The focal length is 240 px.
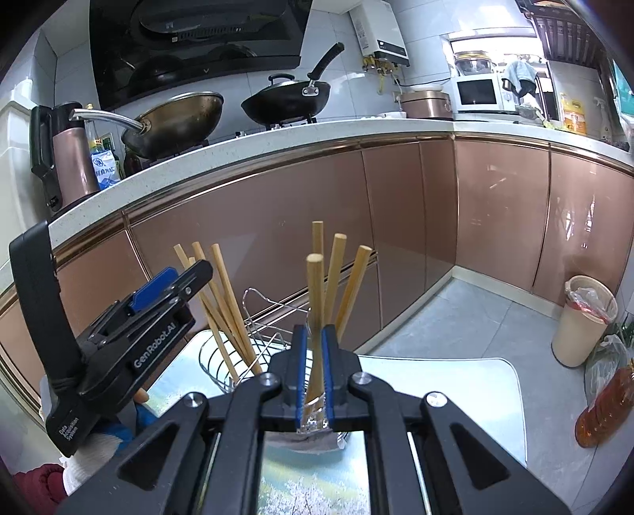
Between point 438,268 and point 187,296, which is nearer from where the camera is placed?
point 187,296

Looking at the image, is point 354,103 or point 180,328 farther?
point 354,103

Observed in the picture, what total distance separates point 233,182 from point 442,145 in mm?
805

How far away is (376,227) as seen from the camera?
67.8 cm

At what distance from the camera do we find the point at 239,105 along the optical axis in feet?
2.719

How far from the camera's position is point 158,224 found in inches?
14.51

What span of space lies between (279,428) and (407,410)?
4.3 cm

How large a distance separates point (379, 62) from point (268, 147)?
1.267 m

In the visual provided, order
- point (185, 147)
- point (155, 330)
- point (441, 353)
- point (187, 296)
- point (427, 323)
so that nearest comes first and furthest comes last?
point (155, 330), point (187, 296), point (185, 147), point (441, 353), point (427, 323)

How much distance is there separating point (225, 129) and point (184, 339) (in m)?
0.821

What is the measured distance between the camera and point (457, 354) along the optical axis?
0.762 metres

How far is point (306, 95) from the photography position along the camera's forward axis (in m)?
0.602

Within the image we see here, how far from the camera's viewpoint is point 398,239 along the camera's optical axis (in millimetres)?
753

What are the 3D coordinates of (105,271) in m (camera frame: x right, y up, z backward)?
(-0.384, -0.008, -0.326)

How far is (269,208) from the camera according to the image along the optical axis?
484 mm

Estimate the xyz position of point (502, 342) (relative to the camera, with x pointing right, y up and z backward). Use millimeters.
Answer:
(756, -300, -723)

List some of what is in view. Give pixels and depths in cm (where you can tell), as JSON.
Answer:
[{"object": "pale speckled table", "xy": [277, 135], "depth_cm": 43.2}, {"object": "blue-and-white packet", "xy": [104, 166]}]

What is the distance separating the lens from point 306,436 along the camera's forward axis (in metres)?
0.190
